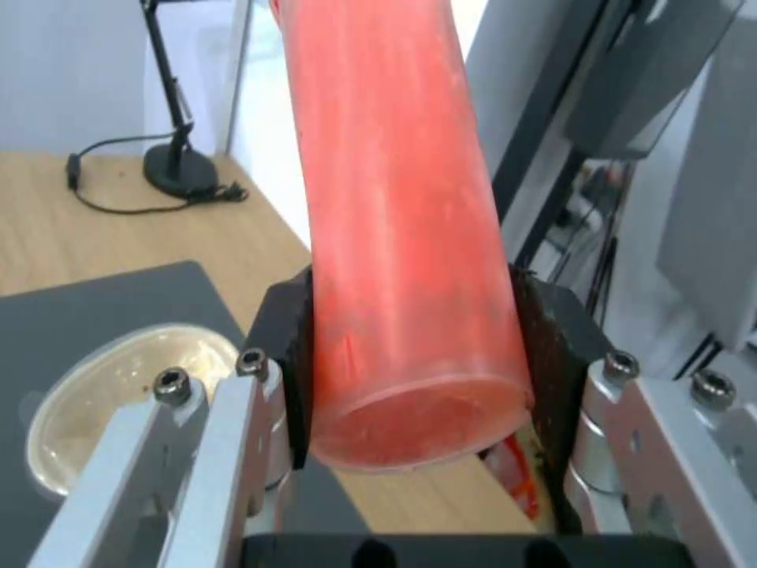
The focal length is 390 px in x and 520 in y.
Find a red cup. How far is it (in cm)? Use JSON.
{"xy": [403, 237], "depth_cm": 10.2}
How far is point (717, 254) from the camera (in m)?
1.182
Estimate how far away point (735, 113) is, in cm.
112.1
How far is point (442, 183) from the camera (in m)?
0.108
